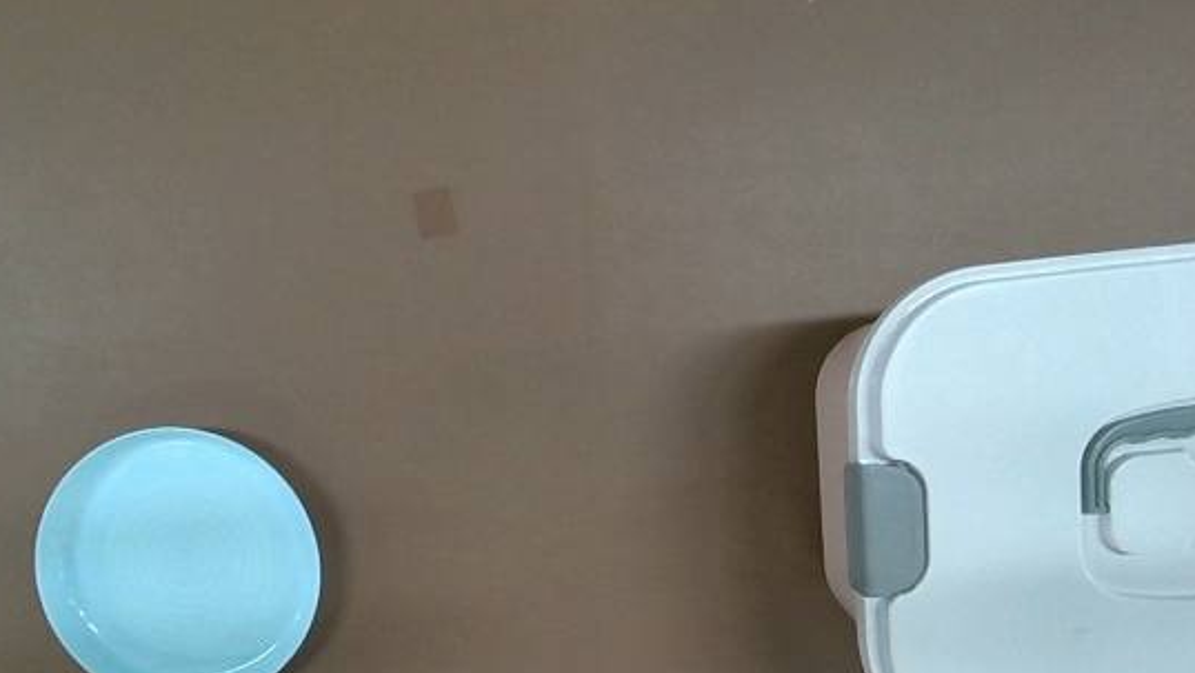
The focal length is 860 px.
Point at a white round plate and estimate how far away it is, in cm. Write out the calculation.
Position in the image: (178, 551)
Edges: (36, 566), (318, 566)
Size in pixels = 318 − 36 = 282 px
Real size ≈ 18.4 cm
Depth = focal length × real size ÷ size in pixels = 860 × 18.4 ÷ 282 = 56.1 cm
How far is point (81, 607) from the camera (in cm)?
56.9
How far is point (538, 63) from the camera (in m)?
0.53
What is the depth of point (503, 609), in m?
0.57
